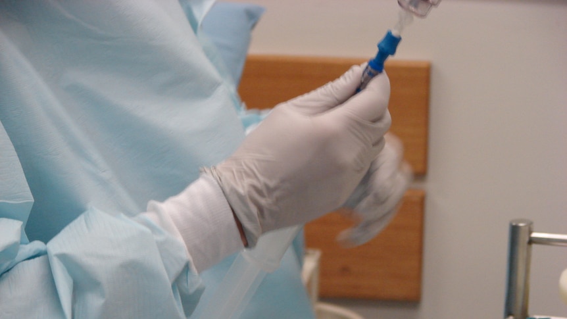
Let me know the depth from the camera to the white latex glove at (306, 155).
0.663 m.
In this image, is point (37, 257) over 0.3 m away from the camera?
Yes.
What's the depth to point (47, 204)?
0.659 m.
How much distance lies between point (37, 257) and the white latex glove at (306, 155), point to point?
0.211 m.
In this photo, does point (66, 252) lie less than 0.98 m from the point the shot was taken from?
Yes.
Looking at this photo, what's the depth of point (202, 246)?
0.636 m.
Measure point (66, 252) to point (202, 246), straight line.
0.102 m.
